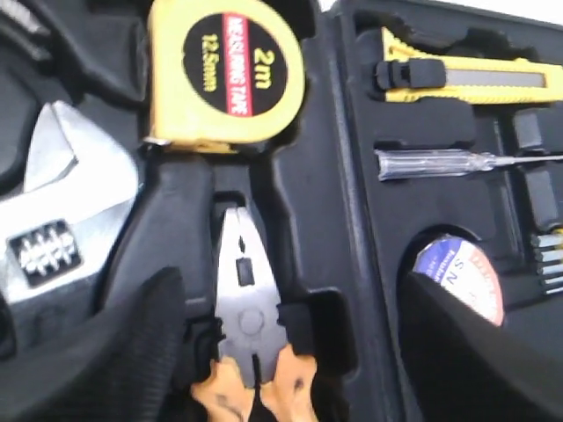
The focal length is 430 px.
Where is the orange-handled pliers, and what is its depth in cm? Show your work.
Location: (249, 307)
Edge pixels: (254, 224), (254, 396)
Apparent size = 396 - 224 = 172 px
Physical size ≈ 6.0 cm
Depth = focal length · physical size / apparent size = 430 · 6.0 / 172 = 15.0 cm
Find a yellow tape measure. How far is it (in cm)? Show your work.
Location: (227, 75)
Edge pixels: (152, 76), (303, 76)
Apparent size = 303 - 152 = 151 px
Physical size ≈ 5.7 cm
Depth = focal length · physical size / apparent size = 430 · 5.7 / 151 = 16.2 cm
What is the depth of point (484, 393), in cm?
6.8
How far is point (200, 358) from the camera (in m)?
0.154
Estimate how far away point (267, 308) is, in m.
0.162
